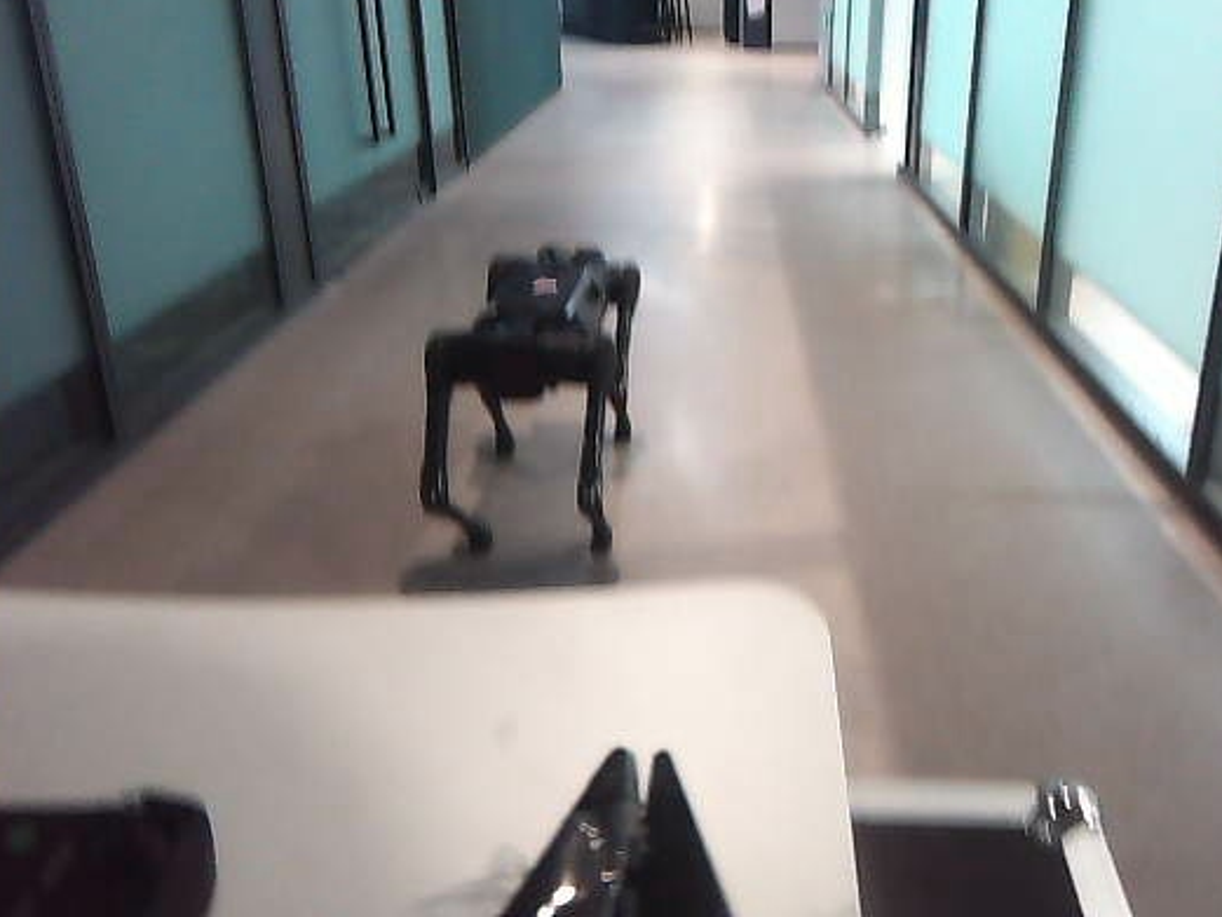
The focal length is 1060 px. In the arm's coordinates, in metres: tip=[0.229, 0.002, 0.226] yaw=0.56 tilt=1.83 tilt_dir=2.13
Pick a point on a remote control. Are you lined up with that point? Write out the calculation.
Remote control: at (80, 859)
Going straight down, the gripper lands: below the picture
Gap right in the picture ≈ -0.243 m
Gap up in the picture ≈ 0.247 m
Picture right, in the arm's axes = (cos(yaw), sin(yaw)) = (cos(0.56), sin(0.56)) = (0.847, 0.531)
Picture up, in the arm's axes = (-sin(yaw), cos(yaw)) = (-0.531, 0.847)
Move = gap right * picture right + gap up * picture up = -0.243 * (0.847, 0.531) + 0.247 * (-0.531, 0.847) = (-0.337, 0.080) m
Target = tip + move = (0.229, 0.002) + (-0.337, 0.080) = (-0.108, 0.082) m
Length of the move = sqrt((-0.337)^2 + 0.080^2) = 0.346 m
Lined up (within 0.02 m)? 0.346 >= 0.02, so no
